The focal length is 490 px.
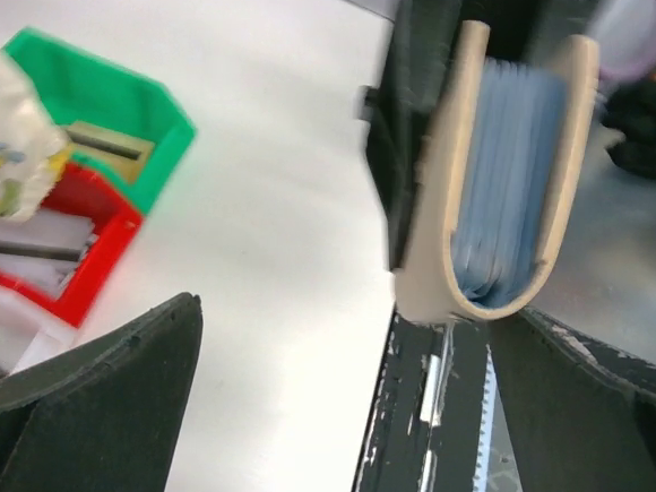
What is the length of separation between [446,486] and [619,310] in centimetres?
34.4

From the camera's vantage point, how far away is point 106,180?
0.44 m

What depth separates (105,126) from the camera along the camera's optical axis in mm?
539

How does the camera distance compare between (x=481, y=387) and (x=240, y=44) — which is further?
(x=240, y=44)

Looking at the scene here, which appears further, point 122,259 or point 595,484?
point 122,259

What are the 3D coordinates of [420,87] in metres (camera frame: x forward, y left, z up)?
(0.172, -0.033, 0.056)

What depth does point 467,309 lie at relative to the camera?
0.356 feet

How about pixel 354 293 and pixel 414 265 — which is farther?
pixel 354 293

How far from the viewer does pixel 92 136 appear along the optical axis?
52.8 cm

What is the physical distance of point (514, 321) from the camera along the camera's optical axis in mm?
123

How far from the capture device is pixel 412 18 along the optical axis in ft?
0.56

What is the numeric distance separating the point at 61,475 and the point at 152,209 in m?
0.46

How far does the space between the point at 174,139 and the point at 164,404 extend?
0.44 m

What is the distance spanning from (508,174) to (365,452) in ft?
1.33

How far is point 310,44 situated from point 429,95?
0.58m

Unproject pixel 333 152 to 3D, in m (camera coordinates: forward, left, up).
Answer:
(0.614, -0.007, 0.118)

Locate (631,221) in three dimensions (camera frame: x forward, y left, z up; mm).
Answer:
(708, -455, 37)

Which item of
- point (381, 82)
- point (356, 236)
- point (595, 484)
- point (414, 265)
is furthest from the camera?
point (356, 236)

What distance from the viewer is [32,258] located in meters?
0.45

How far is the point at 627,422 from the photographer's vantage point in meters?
0.07

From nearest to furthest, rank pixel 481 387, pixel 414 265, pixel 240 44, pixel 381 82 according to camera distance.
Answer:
pixel 414 265 → pixel 381 82 → pixel 481 387 → pixel 240 44

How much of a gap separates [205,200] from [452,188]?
17.94 inches

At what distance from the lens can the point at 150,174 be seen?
1.597 ft
